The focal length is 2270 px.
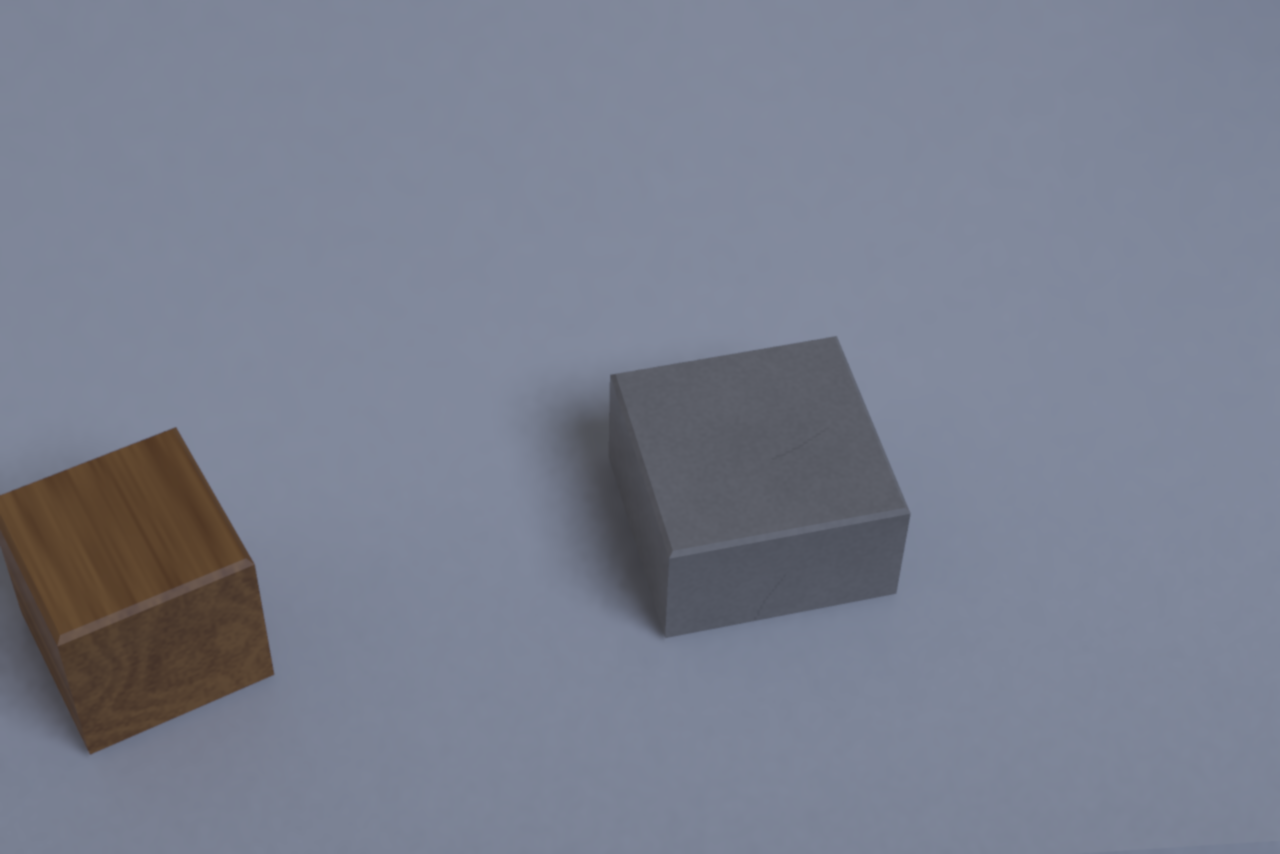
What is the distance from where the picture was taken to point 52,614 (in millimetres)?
281

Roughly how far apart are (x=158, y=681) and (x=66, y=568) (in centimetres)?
2.0

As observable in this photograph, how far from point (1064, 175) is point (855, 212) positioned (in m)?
0.037

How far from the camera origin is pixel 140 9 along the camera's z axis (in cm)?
39.9

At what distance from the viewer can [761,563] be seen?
0.304 meters

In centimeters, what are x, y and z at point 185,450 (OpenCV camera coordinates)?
(-6.0, 0.3, 29.9)

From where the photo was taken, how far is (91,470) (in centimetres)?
29.6

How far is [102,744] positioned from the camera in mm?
298

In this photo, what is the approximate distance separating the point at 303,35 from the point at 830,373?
0.424 feet

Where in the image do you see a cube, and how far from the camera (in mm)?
[134, 588], 284 mm

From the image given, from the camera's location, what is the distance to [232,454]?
0.333 meters

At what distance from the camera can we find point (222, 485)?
0.329 meters

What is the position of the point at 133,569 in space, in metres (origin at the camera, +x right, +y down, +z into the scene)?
(-0.064, 0.018, 0.286)

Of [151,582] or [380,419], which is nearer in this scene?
[151,582]

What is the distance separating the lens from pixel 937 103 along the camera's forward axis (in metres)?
0.387

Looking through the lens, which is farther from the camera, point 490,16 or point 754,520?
point 490,16

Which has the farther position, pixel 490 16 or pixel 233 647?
pixel 490 16
